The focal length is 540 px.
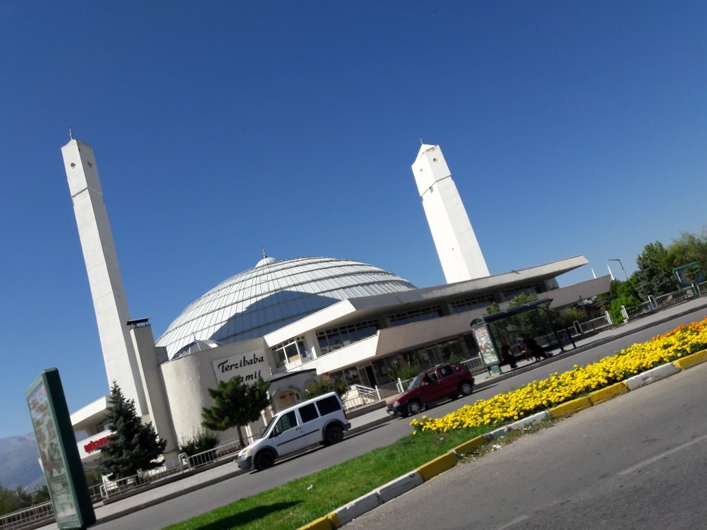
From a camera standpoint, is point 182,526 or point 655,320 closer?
point 182,526

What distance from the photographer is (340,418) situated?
61.2ft

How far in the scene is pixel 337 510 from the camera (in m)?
7.05

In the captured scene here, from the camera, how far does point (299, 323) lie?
41.6 meters

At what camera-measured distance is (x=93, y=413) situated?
4866cm

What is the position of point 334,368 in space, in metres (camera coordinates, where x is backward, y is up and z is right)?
(-39.59, -7.60, -1.39)

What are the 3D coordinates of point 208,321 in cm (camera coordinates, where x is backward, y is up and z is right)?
(-5297, -558, -1430)

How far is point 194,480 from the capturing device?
19.9m

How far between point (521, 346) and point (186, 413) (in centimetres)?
2162

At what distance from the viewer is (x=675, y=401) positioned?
852 centimetres

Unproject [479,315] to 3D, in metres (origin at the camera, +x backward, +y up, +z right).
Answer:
(-46.09, -4.32, 10.79)

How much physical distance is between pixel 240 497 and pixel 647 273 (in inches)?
2077

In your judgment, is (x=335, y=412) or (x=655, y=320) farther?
(x=655, y=320)

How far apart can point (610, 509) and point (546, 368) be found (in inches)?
722

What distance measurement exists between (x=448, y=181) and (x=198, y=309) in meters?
31.4

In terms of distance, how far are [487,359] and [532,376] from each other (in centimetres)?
693

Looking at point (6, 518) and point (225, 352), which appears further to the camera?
point (225, 352)

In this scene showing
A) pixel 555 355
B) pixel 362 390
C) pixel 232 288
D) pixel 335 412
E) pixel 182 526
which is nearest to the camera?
pixel 182 526

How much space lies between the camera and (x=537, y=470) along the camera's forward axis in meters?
6.88

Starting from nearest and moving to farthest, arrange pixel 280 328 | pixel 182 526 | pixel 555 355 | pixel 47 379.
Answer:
1. pixel 47 379
2. pixel 182 526
3. pixel 555 355
4. pixel 280 328

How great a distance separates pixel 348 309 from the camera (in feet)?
127

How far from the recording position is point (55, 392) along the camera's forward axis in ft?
23.5

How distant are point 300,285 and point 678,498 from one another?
48685mm
